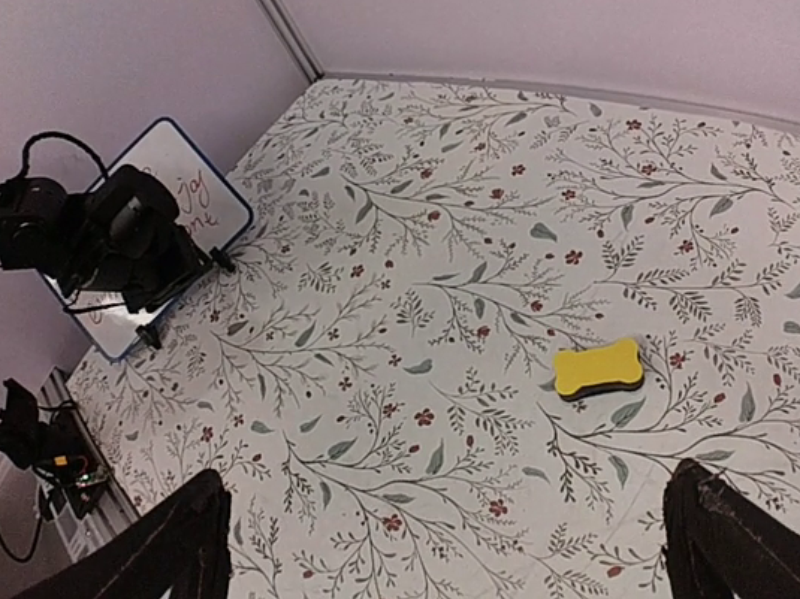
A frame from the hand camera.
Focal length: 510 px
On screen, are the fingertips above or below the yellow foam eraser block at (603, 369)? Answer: below
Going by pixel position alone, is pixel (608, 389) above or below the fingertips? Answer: above
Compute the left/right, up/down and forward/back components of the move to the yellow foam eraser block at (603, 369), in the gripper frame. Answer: 12.5 cm right / 16.1 cm down / 23.1 cm forward
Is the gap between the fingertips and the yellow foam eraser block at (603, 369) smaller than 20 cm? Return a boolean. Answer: false
